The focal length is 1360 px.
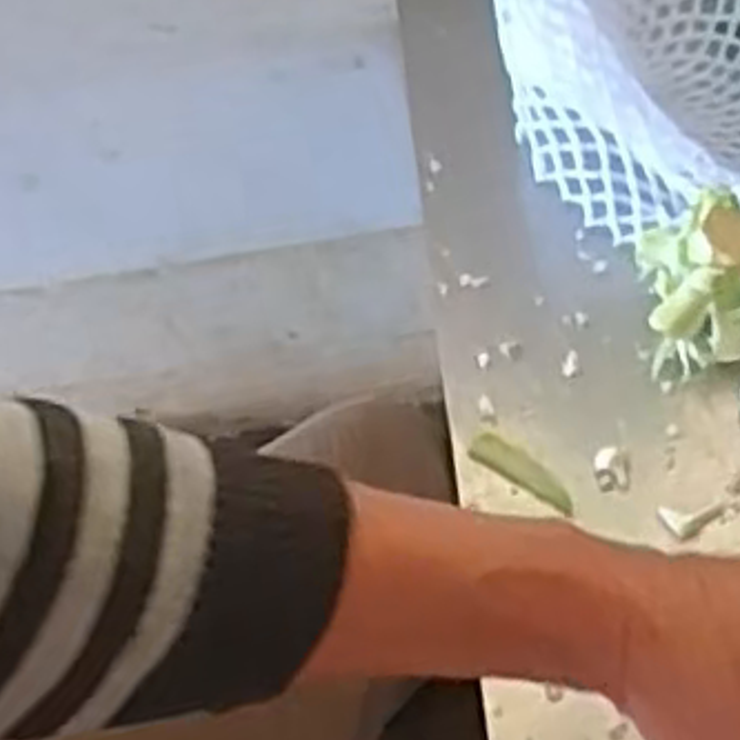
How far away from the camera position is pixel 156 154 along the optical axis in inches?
33.77

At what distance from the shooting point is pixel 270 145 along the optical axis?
2.823 feet

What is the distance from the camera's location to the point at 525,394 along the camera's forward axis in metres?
0.598

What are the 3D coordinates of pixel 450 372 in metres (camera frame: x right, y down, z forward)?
(0.036, 0.001, 0.607)

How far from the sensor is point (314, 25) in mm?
781

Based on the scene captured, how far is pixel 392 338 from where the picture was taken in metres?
1.024

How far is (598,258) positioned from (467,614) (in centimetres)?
30.2

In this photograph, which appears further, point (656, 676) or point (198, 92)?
point (198, 92)

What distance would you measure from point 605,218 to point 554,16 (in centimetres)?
10.1

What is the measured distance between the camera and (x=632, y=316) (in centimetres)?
60.0

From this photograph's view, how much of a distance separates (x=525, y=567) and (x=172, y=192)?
57.3 centimetres

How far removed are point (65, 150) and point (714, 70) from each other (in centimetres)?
39.9

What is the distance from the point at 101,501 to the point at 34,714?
5.8cm

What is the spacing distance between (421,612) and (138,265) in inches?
24.05

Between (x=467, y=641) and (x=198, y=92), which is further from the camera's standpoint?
(x=198, y=92)

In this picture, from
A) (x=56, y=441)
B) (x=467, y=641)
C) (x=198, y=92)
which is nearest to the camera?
(x=56, y=441)

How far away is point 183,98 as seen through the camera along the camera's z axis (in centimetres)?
82.2

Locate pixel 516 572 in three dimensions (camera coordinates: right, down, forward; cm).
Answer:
(3.9, 5.3, 36.0)

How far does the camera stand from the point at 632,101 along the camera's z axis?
60.9cm

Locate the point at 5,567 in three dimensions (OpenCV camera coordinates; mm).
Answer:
(-78, 42, 318)

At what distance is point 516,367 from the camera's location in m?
0.602

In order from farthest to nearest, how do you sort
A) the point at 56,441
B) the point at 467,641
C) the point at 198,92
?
1. the point at 198,92
2. the point at 467,641
3. the point at 56,441
